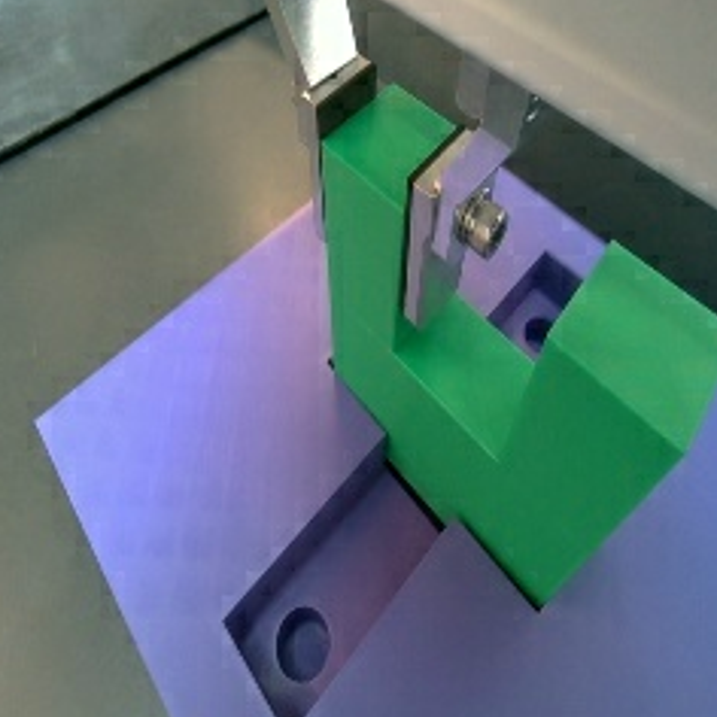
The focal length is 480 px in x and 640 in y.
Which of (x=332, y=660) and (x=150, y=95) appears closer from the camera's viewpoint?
(x=332, y=660)

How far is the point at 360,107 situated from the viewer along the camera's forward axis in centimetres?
13.2

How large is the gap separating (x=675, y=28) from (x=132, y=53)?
1.376ft

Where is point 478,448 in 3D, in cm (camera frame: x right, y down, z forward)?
(3.5, 1.9, 13.7)

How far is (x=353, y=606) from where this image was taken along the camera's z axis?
174 millimetres

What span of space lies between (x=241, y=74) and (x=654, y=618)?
39.0 centimetres

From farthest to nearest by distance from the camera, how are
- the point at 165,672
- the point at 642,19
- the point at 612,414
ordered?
the point at 165,672 → the point at 612,414 → the point at 642,19

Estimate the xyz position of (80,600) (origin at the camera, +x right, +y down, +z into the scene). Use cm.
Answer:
(-12.2, 7.9, 20.6)

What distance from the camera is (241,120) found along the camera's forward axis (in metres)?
0.362

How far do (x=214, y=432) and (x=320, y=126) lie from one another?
99mm

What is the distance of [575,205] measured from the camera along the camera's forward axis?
312mm

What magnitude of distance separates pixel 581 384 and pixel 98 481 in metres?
0.163

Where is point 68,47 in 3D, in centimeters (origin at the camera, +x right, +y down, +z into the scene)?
(-22.2, -17.9, 35.7)

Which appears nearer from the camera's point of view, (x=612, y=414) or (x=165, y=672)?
(x=612, y=414)

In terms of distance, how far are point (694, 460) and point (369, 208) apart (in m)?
0.146

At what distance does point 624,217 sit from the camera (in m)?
0.292

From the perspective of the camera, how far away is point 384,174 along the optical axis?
12.1 cm

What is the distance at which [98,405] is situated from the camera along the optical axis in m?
0.187

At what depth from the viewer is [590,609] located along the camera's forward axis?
0.501 ft

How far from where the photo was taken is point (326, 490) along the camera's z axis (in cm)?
17.2

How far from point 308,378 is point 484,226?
0.102 m

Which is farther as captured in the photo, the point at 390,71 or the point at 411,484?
the point at 390,71

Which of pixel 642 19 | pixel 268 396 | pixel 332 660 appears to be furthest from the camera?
pixel 268 396
